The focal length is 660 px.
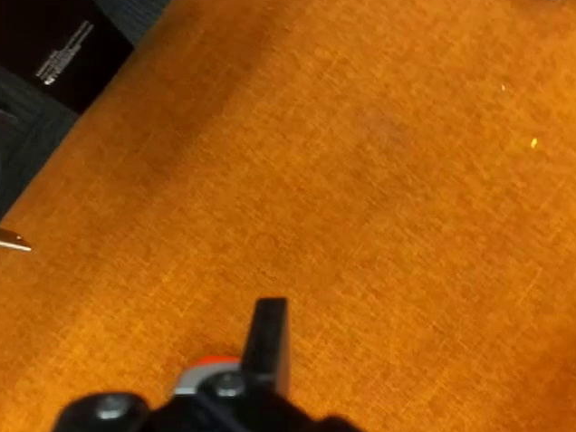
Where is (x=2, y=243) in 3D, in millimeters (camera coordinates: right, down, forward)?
(-164, 16, 402)

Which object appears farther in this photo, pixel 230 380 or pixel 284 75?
pixel 284 75

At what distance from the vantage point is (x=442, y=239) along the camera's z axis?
1.669ft

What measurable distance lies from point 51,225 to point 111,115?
9.9 cm

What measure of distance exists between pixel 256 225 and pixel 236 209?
2.0 cm

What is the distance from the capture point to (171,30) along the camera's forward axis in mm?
549

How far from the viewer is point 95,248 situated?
0.535 metres

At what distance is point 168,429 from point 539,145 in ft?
1.509

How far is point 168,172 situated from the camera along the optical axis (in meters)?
0.536

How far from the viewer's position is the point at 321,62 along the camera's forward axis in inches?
20.90

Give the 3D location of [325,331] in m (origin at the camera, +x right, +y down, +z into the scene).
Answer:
(0.030, 0.089, 0.511)

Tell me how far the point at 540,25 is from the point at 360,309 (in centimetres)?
26.5

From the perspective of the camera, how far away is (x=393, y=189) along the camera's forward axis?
20.32 inches

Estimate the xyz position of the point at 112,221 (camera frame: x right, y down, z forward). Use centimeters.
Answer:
(-13.6, 0.5, 53.6)

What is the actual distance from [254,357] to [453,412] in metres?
0.410

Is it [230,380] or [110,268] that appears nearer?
[230,380]

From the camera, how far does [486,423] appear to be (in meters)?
0.492

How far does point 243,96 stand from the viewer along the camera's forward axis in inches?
21.08

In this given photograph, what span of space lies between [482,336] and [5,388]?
0.368m

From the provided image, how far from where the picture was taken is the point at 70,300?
0.531m

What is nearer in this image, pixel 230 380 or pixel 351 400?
pixel 230 380
